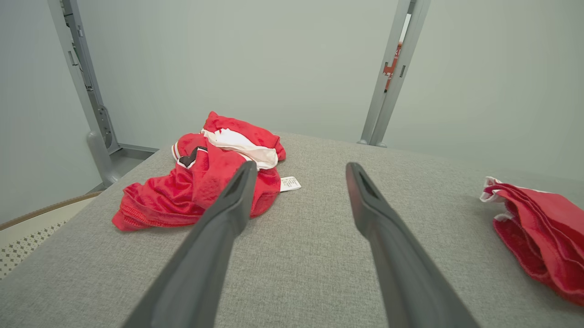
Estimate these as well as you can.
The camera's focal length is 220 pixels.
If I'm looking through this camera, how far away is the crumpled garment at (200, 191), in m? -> roughly 0.211 meters
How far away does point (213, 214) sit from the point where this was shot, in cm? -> roughly 7.4 centimeters
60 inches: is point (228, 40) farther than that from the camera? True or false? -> false
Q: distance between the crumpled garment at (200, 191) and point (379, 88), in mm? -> roughly 649 millimeters
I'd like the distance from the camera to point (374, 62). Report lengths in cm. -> roughly 65.5 centimeters
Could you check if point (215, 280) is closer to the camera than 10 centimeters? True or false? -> true
